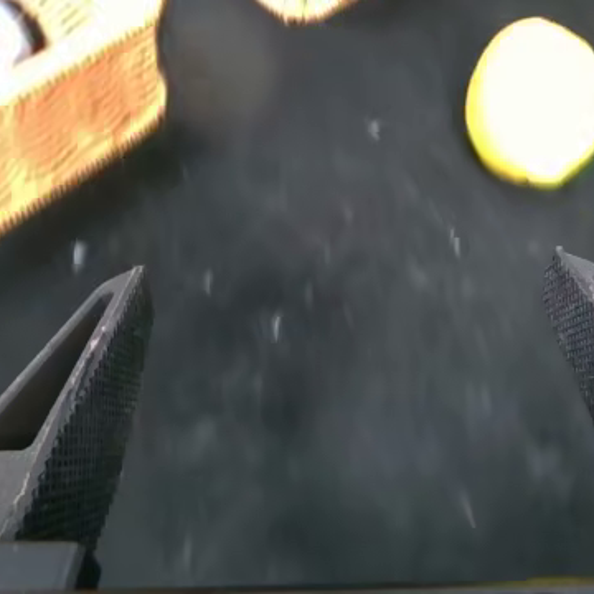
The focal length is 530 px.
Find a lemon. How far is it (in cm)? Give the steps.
Position in the image: (537, 101)
Endpoints: (502, 177), (573, 33)
Size in the image = sqrt((573 - 502)**2 + (177 - 33)**2) = 161 px
Physical size ~ 8.0 cm
Depth = focal length * physical size / size in the image = 530 * 8.0 / 161 = 26.3 cm
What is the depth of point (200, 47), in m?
0.28
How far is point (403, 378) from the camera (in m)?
0.24
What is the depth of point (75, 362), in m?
0.10
